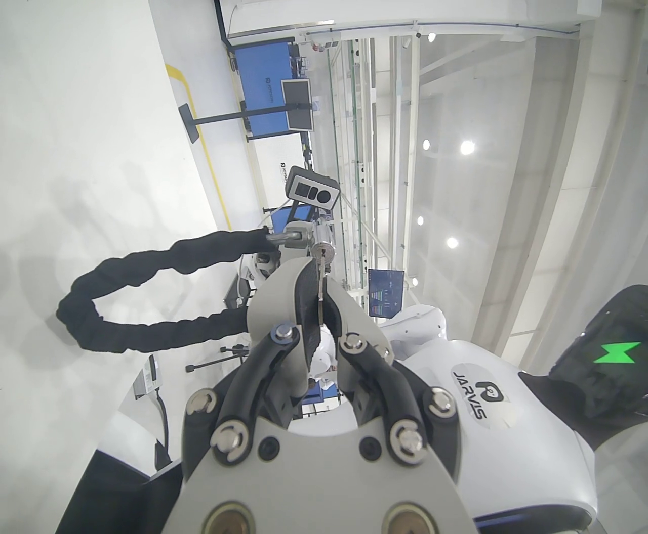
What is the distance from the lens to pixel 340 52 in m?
4.08

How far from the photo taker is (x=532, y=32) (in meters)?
2.70

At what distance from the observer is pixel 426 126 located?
432.8 centimetres

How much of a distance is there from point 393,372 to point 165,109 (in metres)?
0.64

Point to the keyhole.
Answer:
[322, 251]

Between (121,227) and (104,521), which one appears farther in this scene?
(104,521)

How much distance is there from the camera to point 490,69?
3.13m

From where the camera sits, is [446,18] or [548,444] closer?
[548,444]

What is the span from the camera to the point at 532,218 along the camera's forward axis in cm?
356.7

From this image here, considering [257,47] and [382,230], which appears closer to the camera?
[257,47]

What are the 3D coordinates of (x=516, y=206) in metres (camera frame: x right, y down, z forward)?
(2.995, -1.051, 3.522)

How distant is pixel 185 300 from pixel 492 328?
5.30 metres

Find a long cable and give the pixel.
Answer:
(202, 250)

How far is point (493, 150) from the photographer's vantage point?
3.44m

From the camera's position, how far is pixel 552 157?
10.652 ft

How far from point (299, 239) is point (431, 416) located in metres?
0.15

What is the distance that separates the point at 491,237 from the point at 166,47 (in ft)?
15.37

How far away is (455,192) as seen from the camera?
4.17 metres

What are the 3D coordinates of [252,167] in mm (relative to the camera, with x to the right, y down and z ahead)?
(-1160, -1937, 4264)
